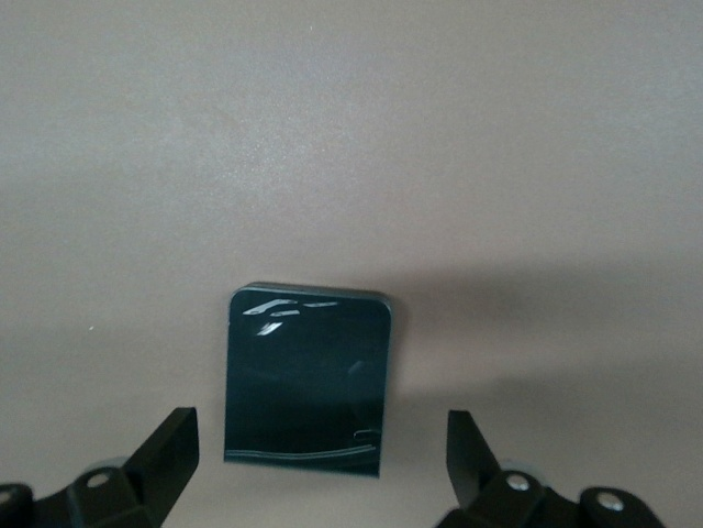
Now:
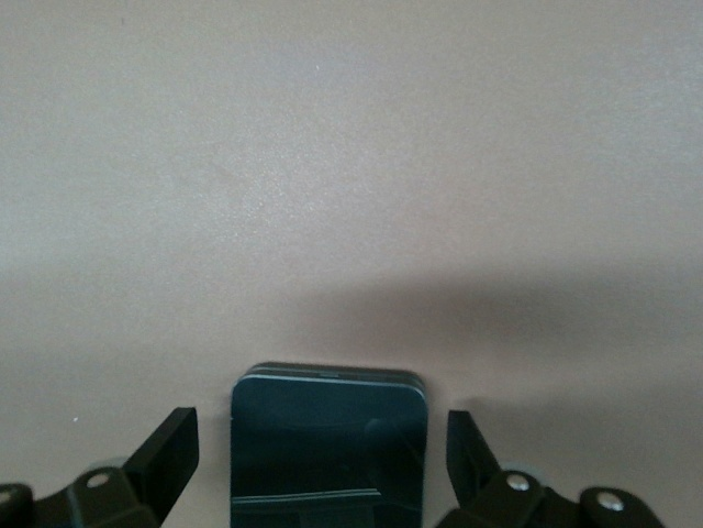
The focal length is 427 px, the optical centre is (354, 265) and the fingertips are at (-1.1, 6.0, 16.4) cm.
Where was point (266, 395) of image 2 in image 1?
[259, 305]
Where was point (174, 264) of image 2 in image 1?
[180, 195]
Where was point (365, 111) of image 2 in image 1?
[351, 68]
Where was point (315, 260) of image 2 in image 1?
[304, 196]
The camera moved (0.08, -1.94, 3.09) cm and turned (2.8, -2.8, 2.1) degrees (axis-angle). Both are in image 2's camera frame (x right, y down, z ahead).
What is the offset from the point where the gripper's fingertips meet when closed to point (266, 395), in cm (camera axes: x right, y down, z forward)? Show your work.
In image 1: (259, 305)
Lens distortion: small
Without the rotation = (259, 305) rotated by (-2.8, 2.8, -2.1) degrees = (282, 329)
Parallax in y = 329 − 395 = -66 px
Pixels from centre = 329 − 265 = 64 px
Depth = (focal length × move down − pixels from centre × move ahead) / parallax = (427 × (-1.94) − 64 × 3.09) / (-66) = (-828.38 − 197.76) / (-66) = -1026.14 / (-66) = 15.5 cm
Right of the camera = (x − centre x) × depth / focal length = (266 − 354) × 15.5 / 427 = -3.2 cm
Down from the camera = (y − centre y) × depth / focal length = (395 − 265) × 15.5 / 427 = 4.7 cm
Offset = (right, down, depth) − fingertips = (-3.2, 4.7, 15.5) − (-1.1, 6.0, 16.4) = (-2.1, -1.3, -0.9) cm
Between the fingers? maybe
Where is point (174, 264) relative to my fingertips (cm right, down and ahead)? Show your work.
In image 1: (180, 195)
Lens distortion: small
Without the rotation = (180, 195) rotated by (-2.8, 2.8, -2.1) degrees = (203, 223)
Parallax in y = 223 − 264 = -41 px
Pixels from centre = 223 − 265 = -42 px
Depth = (focal length × move down − pixels from centre × move ahead) / parallax = (427 × (-1.94) − (-42) × 3.09) / (-41) = (-828.38 − (-129.78)) / (-41) = -698.6 / (-41) = 17.0 cm
Right of the camera = (x − centre x) × depth / focal length = (174 − 354) × 17.0 / 427 = -7.2 cm
Down from the camera = (y − centre y) × depth / focal length = (264 − 265) × 17.0 / 427 = 0.0 cm
Offset = (right, down, depth) − fingertips = (-7.2, 0.0, 17.0) − (-1.1, 6.0, 16.4) = (-6.1, -6.0, 0.6) cm
Between the fingers? no
